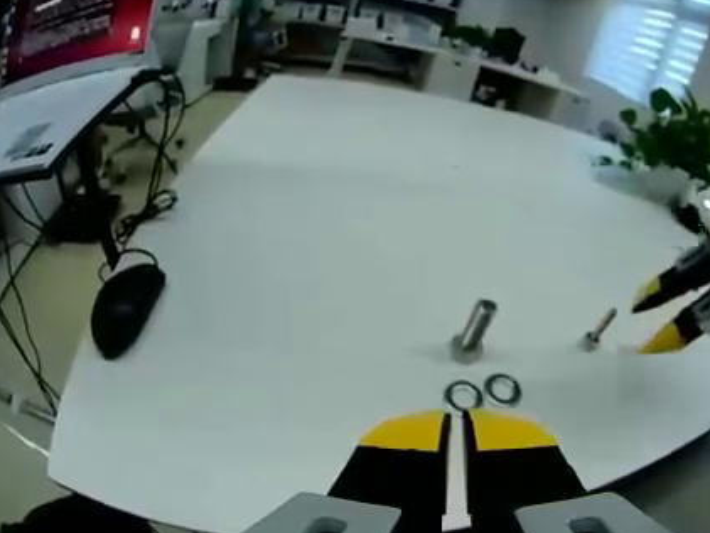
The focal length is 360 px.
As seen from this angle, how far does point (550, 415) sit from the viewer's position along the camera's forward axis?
27.4cm

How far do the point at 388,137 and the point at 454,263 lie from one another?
411mm

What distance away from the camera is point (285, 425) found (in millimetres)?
262

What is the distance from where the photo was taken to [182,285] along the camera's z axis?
359 millimetres

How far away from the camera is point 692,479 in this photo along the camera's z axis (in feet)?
0.634

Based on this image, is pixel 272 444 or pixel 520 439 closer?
pixel 520 439

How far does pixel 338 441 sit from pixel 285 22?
5253 millimetres

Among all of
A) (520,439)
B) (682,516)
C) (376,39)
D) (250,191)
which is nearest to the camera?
(520,439)

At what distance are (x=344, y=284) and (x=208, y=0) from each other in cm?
478.9

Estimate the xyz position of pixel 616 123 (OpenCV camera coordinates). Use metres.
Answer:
(2.702, -1.559, 2.837)

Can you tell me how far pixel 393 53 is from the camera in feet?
14.276

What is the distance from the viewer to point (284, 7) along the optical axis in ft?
13.909

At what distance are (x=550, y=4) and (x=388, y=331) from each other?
19.499 ft

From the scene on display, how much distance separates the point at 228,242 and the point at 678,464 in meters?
0.574

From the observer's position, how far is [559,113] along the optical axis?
2.798 metres

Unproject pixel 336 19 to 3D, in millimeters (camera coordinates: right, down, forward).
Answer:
(-506, -3541, 4339)

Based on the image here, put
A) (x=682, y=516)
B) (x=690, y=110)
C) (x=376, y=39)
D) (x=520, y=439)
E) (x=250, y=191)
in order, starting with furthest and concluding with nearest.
(x=376, y=39), (x=690, y=110), (x=250, y=191), (x=682, y=516), (x=520, y=439)

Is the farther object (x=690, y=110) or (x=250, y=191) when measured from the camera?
(x=690, y=110)

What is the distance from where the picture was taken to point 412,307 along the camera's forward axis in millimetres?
370

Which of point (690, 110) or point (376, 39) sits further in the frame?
point (376, 39)

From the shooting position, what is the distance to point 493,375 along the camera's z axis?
31.0 centimetres

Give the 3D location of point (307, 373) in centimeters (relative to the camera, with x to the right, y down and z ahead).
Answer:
(-4.4, 9.2, 30.1)

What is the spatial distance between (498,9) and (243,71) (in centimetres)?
368.6
